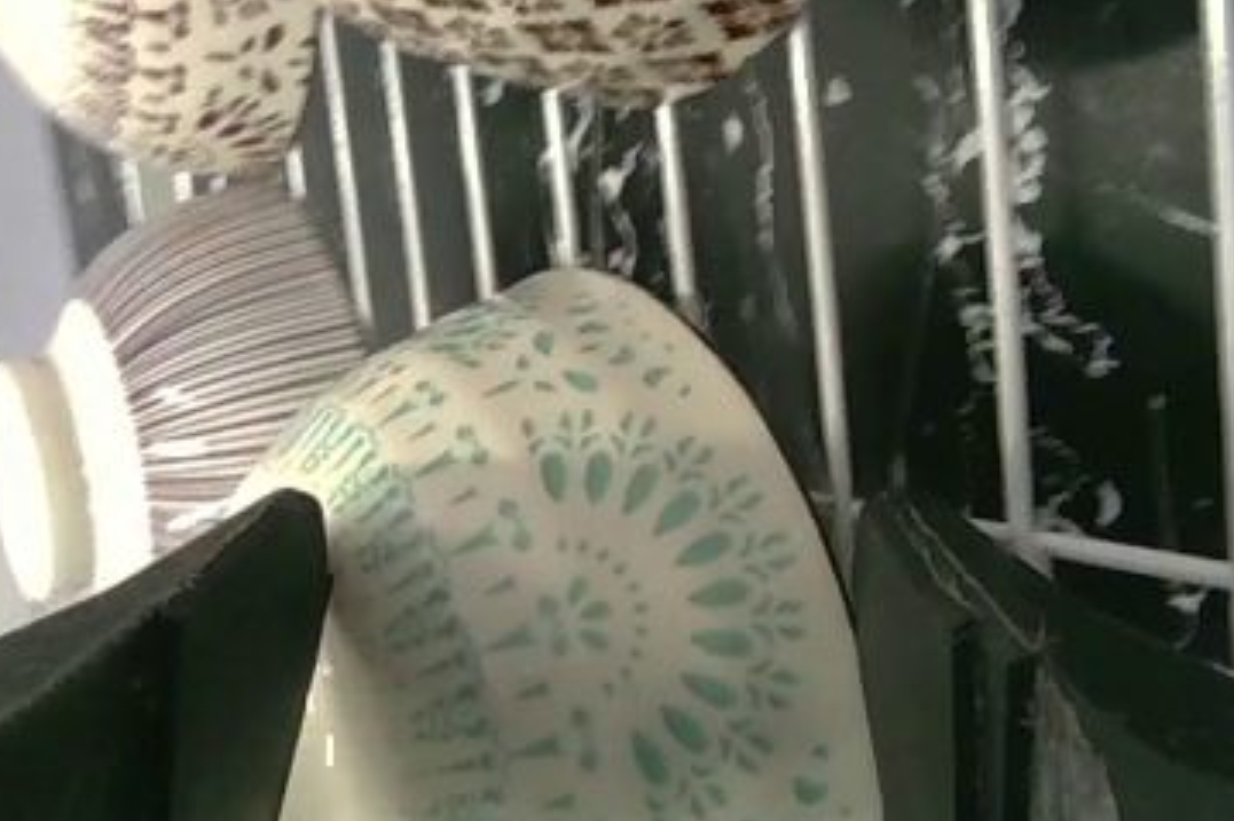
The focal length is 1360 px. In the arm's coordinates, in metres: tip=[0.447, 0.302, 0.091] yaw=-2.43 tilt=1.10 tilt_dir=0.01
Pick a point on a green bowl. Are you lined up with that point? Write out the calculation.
Green bowl: at (596, 699)
Spot straight below the gripper: (592, 518)
Error right in the picture ≈ 0.012 m
Error up in the picture ≈ -0.014 m
Picture right, in the arm's axes = (cos(yaw), sin(yaw)) = (cos(-2.43), sin(-2.43)) = (-0.757, -0.653)
Picture up, in the arm's axes = (-sin(yaw), cos(yaw)) = (0.653, -0.757)
Move = error right × picture right + error up × picture up = 0.012 × (-0.757, -0.653) + (-0.014) × (0.653, -0.757) = (-0.018, 0.003) m
Target = tip + move = (0.447, 0.302) + (-0.018, 0.003) = (0.429, 0.305) m
Length of the move = √((-0.018)² + 0.003²) = 0.018 m
Lined up (within 0.02 m)? 0.018 < 0.02, so yes
